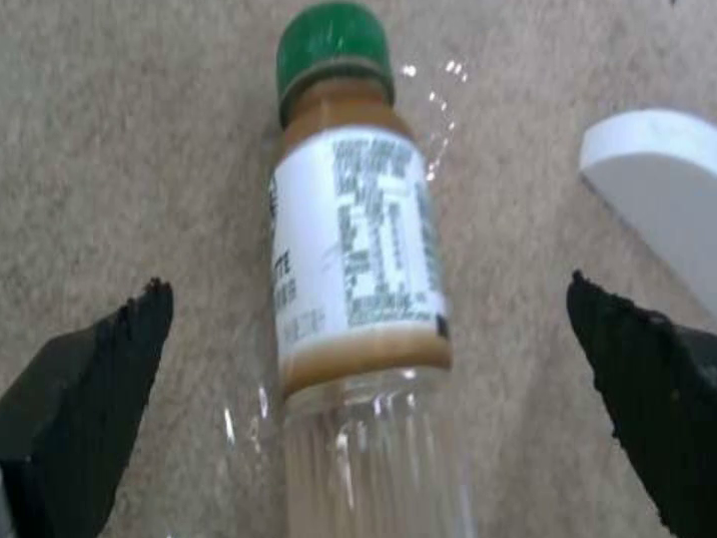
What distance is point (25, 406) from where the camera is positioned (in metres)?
0.08

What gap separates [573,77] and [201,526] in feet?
0.84

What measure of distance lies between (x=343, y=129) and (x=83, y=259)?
0.274 ft

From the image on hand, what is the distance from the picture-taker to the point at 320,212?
0.424ft

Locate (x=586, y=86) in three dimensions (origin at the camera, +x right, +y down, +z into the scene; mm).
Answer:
(128, -77, 282)

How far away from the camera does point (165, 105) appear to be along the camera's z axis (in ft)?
0.55

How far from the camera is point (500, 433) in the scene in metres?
0.20

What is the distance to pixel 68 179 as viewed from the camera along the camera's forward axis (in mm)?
146

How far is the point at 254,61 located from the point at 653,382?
0.15 m

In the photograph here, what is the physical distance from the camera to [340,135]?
13.8 cm

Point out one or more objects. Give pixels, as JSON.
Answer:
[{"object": "clear plastic bottle", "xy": [359, 282]}]

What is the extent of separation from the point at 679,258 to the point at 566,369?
94mm

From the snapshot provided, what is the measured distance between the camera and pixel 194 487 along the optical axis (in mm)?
143

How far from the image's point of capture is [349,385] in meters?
0.13

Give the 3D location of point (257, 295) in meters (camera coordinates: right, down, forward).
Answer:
(-0.035, 0.007, 0.168)

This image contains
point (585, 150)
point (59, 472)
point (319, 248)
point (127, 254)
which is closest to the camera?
point (59, 472)

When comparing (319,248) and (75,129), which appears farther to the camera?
(75,129)

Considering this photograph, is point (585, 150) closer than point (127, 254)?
No
